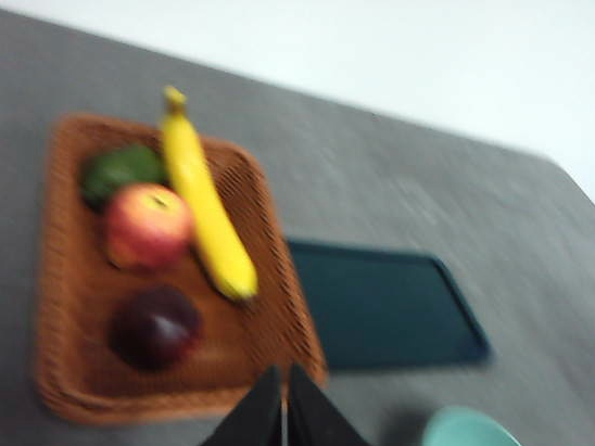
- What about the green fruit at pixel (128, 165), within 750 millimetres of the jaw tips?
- Yes.
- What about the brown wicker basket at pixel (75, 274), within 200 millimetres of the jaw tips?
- No.
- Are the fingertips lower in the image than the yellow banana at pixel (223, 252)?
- Yes.
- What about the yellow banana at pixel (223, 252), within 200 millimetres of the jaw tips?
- No.
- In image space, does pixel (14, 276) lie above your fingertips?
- Yes.
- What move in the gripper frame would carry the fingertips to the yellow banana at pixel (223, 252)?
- Left by 55 millimetres; down by 71 millimetres; forward by 296 millimetres.
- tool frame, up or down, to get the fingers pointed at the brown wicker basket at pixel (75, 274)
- Down.
